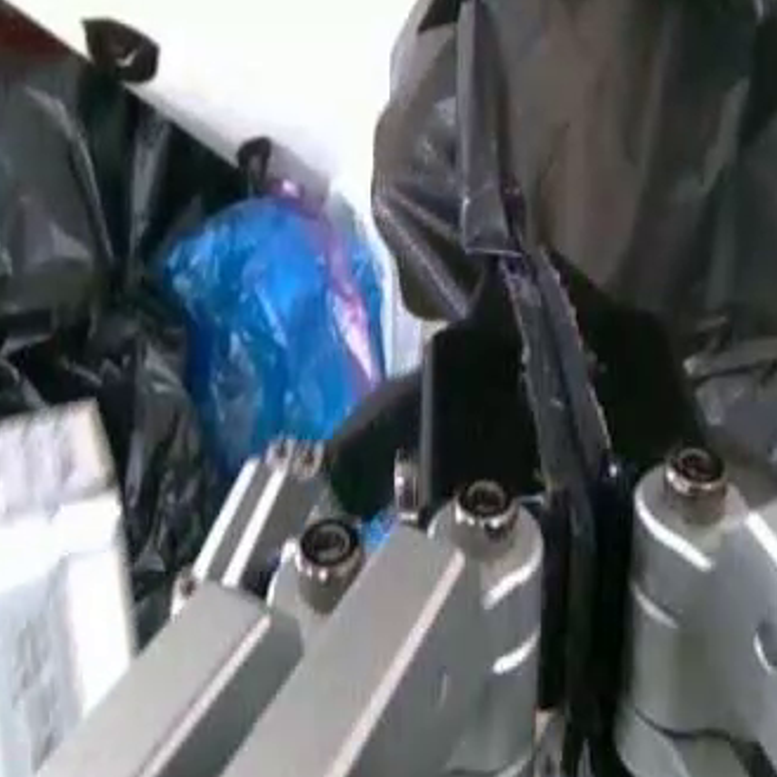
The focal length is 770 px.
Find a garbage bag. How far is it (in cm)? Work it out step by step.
Pixel: (275, 286)
Edge pixels: (190, 358), (380, 287)
Size in pixels = sqrt((380 - 190)**2 + (358 - 287)**2) = 203 px
Physical size ~ 16.0 cm
Depth = focal length * physical size / size in pixels = 770 * 16.0 / 203 = 60.7 cm
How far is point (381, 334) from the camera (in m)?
0.635
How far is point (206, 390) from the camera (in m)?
0.610
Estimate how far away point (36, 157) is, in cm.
60.6
